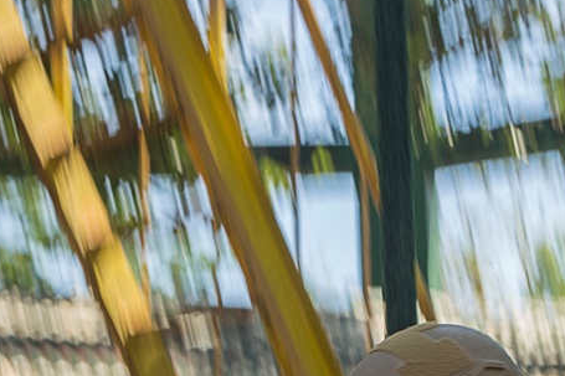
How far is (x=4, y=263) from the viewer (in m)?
10.5

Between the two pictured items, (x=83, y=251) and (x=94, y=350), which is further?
(x=94, y=350)

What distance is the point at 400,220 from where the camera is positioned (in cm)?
303

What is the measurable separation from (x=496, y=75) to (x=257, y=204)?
21.2ft

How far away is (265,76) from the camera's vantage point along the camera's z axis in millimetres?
10836

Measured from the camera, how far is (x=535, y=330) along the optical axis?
793cm

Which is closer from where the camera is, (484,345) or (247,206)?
(484,345)

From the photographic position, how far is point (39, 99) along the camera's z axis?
4.70 meters

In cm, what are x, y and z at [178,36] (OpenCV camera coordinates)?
(-31, -45, 439)

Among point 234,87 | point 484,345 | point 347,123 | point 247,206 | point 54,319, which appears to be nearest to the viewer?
point 484,345

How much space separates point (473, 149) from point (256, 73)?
5.64 ft

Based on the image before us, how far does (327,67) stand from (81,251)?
5.27ft

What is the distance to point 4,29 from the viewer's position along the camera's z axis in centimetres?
471

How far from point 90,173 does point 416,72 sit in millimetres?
6037

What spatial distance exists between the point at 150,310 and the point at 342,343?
2.59 m

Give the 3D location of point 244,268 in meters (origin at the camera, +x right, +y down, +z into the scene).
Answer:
(-0.11, 0.23, 4.12)

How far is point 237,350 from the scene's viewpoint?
6.71 metres

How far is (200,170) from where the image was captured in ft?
14.1

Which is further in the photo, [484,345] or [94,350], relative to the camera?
[94,350]

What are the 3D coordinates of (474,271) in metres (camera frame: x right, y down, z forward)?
(1.34, 0.58, 9.95)

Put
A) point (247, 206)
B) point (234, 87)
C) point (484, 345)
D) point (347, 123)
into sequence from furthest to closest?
point (234, 87) → point (347, 123) → point (247, 206) → point (484, 345)

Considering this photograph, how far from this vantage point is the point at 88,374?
6151mm

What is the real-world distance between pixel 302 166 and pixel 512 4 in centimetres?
219
